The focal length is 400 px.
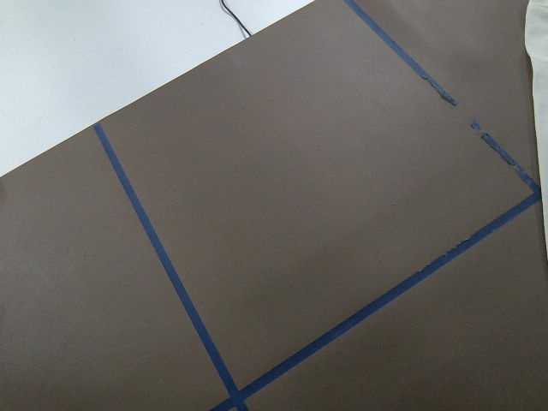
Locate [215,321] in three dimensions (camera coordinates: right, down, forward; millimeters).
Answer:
(-65, 124, 436)

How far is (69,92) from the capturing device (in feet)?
2.30

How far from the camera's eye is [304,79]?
1.767ft

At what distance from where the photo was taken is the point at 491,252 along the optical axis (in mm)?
430

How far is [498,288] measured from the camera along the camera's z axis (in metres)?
0.42

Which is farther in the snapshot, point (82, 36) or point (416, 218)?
point (82, 36)

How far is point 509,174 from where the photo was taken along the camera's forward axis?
0.46 metres

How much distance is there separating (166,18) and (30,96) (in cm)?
28.3

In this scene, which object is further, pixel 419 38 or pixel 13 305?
pixel 419 38

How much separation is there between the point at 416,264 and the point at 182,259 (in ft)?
0.86

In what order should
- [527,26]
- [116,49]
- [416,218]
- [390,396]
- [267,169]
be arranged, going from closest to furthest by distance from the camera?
1. [390,396]
2. [416,218]
3. [267,169]
4. [527,26]
5. [116,49]

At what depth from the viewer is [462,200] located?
45.5 cm

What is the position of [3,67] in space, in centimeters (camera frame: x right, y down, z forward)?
(-50.3, -26.2, 73.6)

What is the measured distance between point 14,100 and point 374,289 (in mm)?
692

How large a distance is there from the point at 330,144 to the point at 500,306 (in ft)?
0.85

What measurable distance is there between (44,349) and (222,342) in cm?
20.2

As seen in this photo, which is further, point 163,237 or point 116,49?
point 116,49

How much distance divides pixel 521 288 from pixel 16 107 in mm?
808

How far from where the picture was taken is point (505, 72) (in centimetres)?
50.9

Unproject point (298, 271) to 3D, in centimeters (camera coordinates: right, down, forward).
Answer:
(2.7, 7.2, 44.5)

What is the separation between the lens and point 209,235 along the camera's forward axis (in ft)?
1.55

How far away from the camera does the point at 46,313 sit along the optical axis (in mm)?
459

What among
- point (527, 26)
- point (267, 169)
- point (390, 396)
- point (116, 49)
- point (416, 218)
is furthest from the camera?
point (116, 49)
